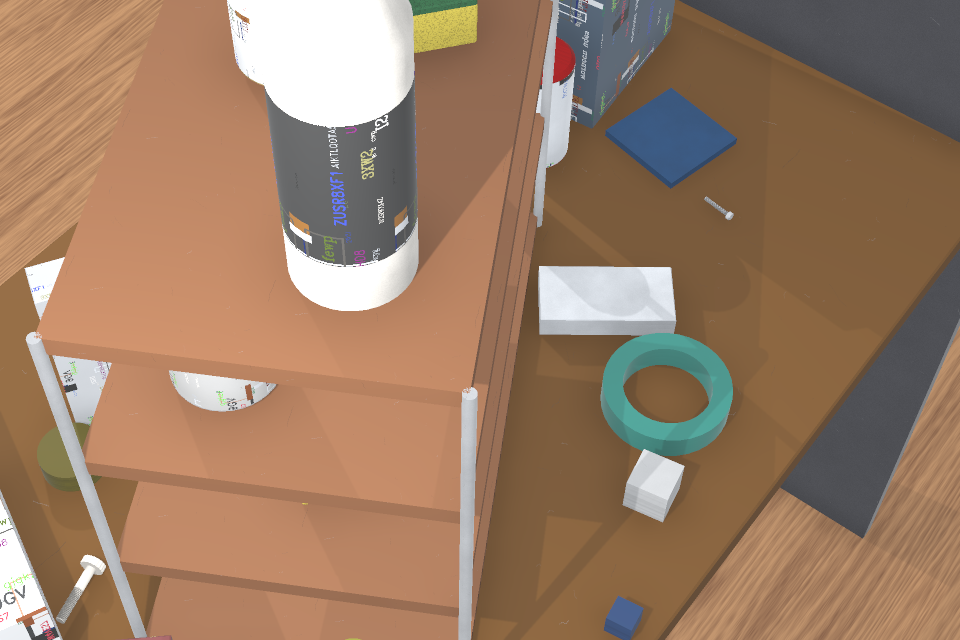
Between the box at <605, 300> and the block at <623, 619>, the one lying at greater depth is the box.
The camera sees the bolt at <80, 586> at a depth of 47.9 inches.
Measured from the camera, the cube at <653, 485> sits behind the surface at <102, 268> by 13.8 inches.
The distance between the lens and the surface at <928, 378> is 70.5 inches.
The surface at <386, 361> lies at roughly 34.1 inches from the camera.
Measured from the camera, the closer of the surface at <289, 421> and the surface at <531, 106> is the surface at <289, 421>.
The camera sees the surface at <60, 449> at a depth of 50.4 inches.
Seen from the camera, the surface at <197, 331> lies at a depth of 34.5 inches.
